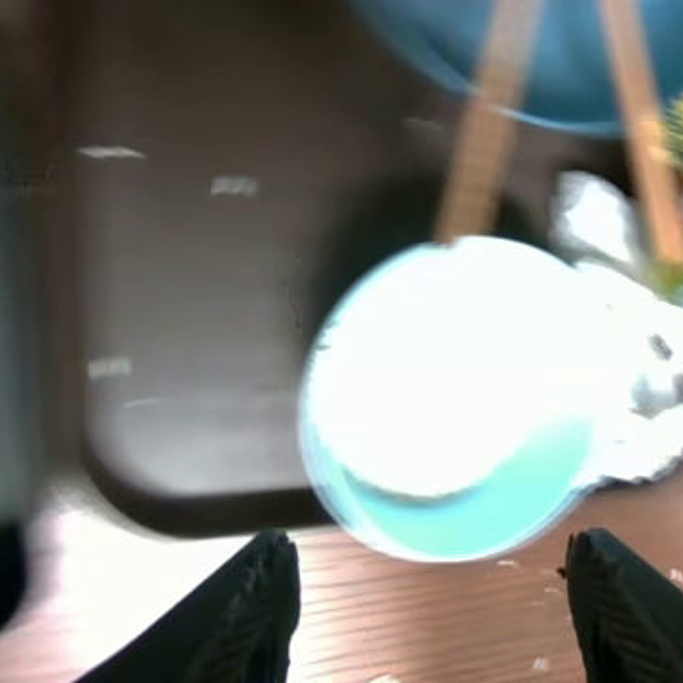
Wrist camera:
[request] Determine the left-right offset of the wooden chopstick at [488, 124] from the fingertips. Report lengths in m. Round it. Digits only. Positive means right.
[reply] 0.02
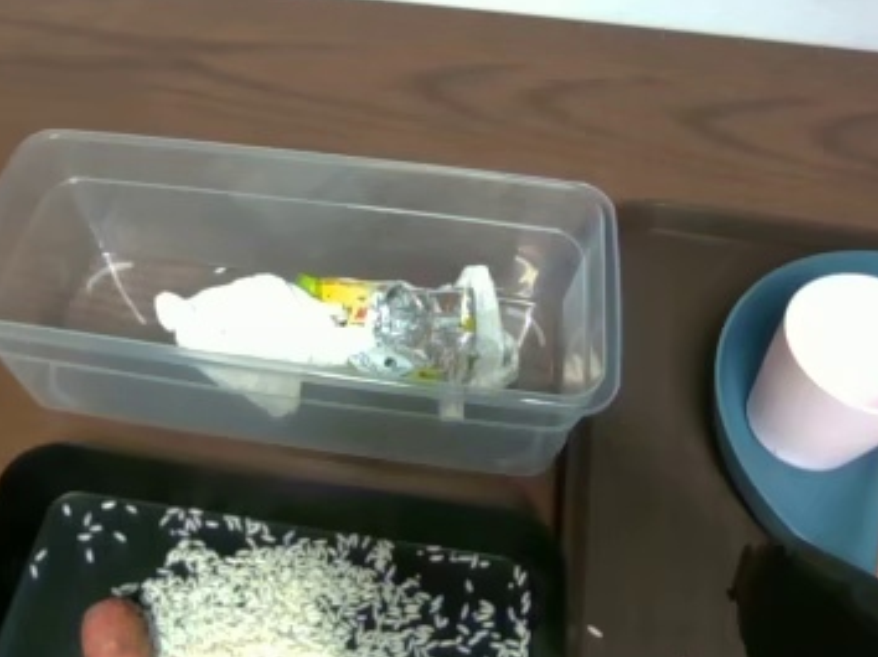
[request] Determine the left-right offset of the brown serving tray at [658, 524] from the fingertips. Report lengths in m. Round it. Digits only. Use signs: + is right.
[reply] 0.15
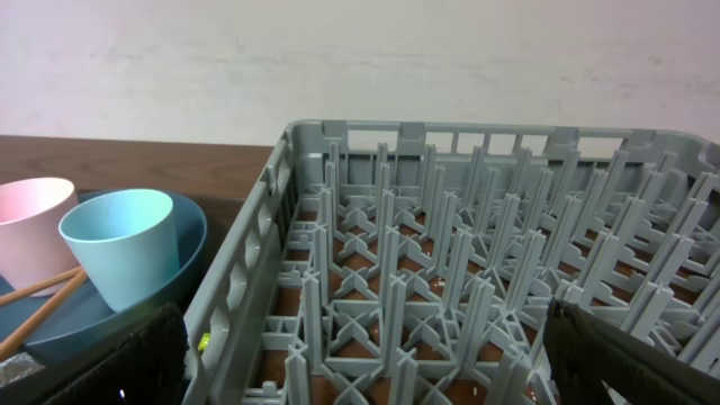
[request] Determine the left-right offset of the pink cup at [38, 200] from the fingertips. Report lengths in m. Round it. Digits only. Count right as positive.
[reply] -0.27
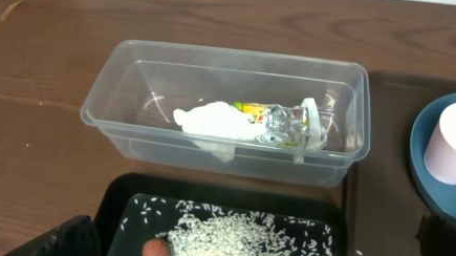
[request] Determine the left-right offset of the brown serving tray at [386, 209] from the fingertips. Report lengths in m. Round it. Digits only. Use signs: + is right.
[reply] 0.15
